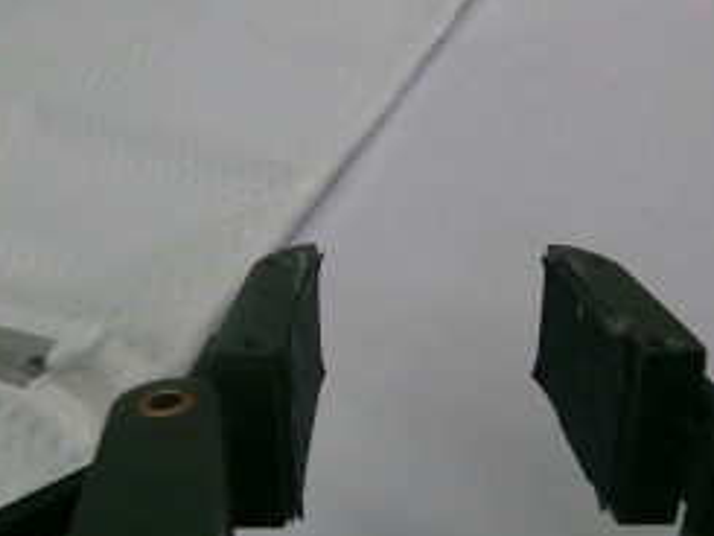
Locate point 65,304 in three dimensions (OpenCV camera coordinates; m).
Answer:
(-0.094, 0.012, 0.211)

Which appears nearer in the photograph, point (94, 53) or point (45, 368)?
point (45, 368)

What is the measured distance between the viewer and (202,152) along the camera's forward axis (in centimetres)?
26.5

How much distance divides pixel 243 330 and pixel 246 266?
0.136 m

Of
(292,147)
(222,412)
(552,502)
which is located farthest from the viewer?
(292,147)

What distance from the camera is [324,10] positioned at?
0.351 metres

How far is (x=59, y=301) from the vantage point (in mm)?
212

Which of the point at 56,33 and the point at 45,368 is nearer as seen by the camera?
the point at 45,368

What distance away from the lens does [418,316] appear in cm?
19.0

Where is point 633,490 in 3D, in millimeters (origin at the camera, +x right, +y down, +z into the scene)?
(32, 26, 72)

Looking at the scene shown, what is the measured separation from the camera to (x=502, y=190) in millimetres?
226

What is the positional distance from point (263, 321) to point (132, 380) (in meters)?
0.120

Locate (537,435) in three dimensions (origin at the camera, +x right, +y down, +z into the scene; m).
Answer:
(0.046, 0.042, 0.156)

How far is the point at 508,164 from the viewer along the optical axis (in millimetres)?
236

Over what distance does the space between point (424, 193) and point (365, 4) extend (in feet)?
0.550

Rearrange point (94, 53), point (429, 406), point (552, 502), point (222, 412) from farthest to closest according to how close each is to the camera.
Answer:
1. point (94, 53)
2. point (429, 406)
3. point (552, 502)
4. point (222, 412)

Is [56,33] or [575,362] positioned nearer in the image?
[575,362]

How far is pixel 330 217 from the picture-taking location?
0.748 feet

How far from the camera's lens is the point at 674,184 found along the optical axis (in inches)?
8.48

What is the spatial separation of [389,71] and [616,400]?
24.7 cm

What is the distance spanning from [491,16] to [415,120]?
0.101 m

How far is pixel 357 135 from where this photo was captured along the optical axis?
0.856 ft

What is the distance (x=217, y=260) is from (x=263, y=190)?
0.126ft
